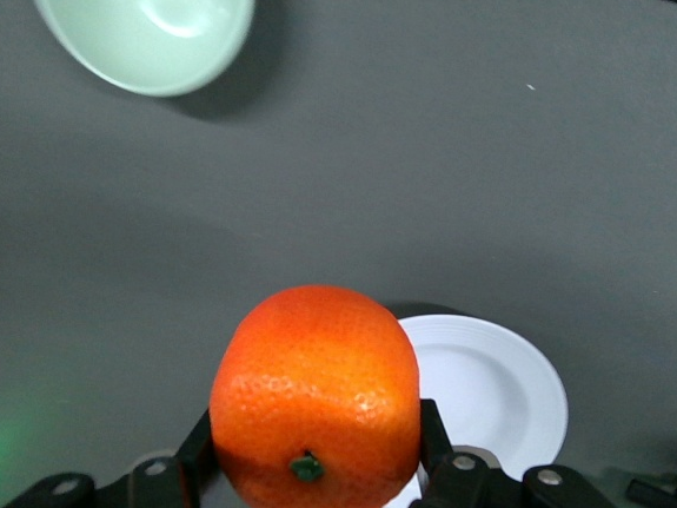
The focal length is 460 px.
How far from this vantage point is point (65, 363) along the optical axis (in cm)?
44.9

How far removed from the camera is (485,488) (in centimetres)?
10.1

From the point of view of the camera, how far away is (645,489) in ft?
1.373

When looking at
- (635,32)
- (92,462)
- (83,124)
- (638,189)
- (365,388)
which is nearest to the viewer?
(365,388)

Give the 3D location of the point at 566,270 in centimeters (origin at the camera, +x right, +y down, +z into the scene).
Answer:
(19.0, 1.4, 37.1)

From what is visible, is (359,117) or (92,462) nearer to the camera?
(359,117)

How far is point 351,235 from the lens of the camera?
1.243 ft

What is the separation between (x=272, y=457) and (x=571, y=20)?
33.9 centimetres

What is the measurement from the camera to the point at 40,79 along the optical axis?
36.3 cm

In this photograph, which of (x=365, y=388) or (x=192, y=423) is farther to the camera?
(x=192, y=423)

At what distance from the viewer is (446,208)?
1.193 ft

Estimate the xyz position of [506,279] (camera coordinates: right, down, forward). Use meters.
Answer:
(0.142, 0.022, 0.379)

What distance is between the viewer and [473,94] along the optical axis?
334 millimetres

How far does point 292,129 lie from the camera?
13.95 inches

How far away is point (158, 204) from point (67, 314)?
0.149m

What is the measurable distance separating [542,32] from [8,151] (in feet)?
1.393

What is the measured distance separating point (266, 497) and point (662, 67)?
0.371 meters

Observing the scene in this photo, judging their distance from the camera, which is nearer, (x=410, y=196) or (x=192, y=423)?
(x=410, y=196)

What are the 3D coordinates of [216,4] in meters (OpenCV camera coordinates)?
(-0.083, -0.170, 0.317)

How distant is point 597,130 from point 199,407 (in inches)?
16.84

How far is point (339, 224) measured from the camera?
0.377m

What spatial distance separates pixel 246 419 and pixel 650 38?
1.187ft

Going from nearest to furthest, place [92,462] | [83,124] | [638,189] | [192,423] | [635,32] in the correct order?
[635,32], [638,189], [83,124], [192,423], [92,462]
